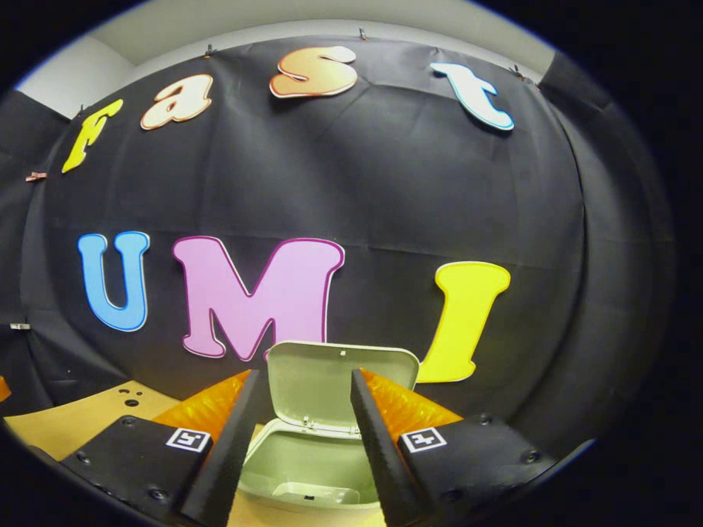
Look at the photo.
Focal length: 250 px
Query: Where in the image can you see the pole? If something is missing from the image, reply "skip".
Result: skip
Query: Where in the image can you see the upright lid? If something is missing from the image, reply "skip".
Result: (338, 383)
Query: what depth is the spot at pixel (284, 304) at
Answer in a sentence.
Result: The distance from the camera to the spot at pixel (284, 304) is 442mm.
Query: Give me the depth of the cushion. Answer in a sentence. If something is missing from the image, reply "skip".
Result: skip
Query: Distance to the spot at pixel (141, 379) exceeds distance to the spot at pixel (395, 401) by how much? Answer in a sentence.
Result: The extra depth of the spot at pixel (141, 379) over the spot at pixel (395, 401) is 432mm.
